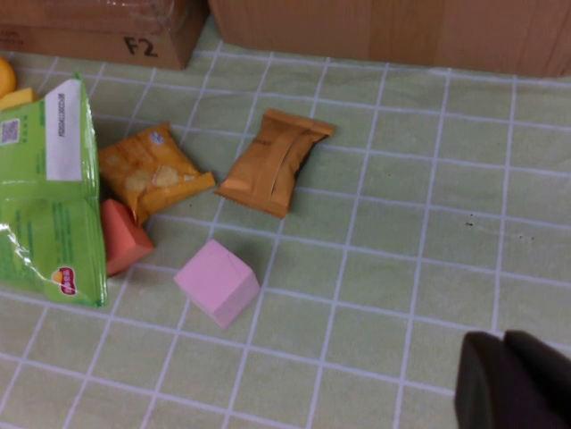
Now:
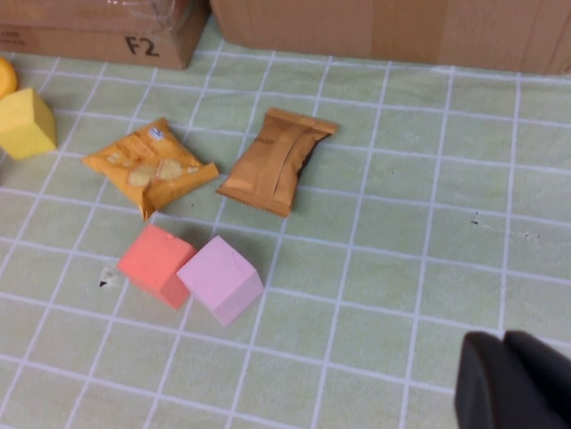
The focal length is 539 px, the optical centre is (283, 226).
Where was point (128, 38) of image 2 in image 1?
[127, 39]
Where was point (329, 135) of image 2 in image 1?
[326, 136]
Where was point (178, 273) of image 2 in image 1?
[175, 277]
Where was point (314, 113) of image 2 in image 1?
[312, 115]
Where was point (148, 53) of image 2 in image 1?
[147, 53]
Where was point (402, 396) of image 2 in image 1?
[397, 396]
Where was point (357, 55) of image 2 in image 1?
[354, 57]
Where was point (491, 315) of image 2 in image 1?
[484, 316]
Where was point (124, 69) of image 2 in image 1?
[123, 69]
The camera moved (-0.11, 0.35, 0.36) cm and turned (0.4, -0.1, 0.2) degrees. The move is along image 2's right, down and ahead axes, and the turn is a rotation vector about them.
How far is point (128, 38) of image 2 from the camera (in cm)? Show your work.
Same point in image 1: (127, 39)
Lens distortion: small
Without the rotation = (127, 39) rotated by (-0.4, 0.1, -0.2) degrees = (128, 44)
Disparity in y = 44 − 38 = 6 px, too small to triangulate
Depth ≈ 44.6 cm
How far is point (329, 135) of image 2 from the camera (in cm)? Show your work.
Same point in image 1: (326, 136)
Lens distortion: small
Without the rotation = (326, 136) rotated by (-0.4, 0.1, -0.2) degrees = (327, 140)
Disparity in y = 140 − 135 = 5 px, too small to triangulate
Depth ≈ 40.2 cm
